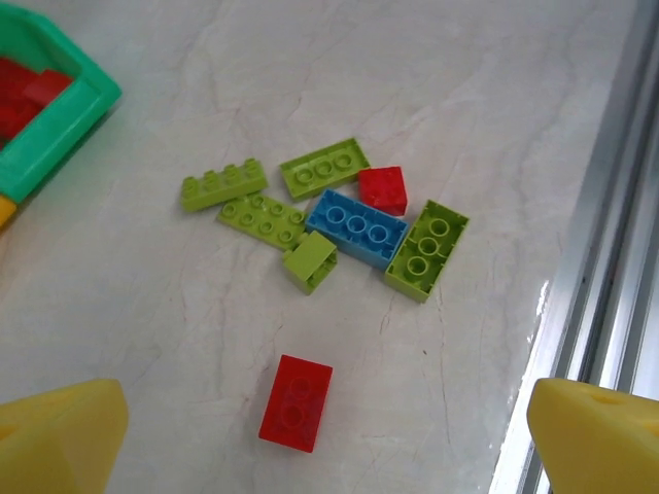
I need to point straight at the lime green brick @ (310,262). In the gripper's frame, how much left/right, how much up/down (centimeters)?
Left 0.9 cm, down 4.8 cm
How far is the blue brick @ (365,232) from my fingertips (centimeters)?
19.7 cm
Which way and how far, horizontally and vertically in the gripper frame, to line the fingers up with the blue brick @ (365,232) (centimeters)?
Right 2.8 cm, down 4.1 cm
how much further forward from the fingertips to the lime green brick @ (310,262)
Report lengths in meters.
0.159 m
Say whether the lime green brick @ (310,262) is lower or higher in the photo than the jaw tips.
Higher
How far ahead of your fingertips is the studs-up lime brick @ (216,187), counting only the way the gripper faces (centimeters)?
21.6 cm
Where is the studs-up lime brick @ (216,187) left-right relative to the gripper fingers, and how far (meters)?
Left 0.078 m
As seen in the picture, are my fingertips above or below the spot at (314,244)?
Below
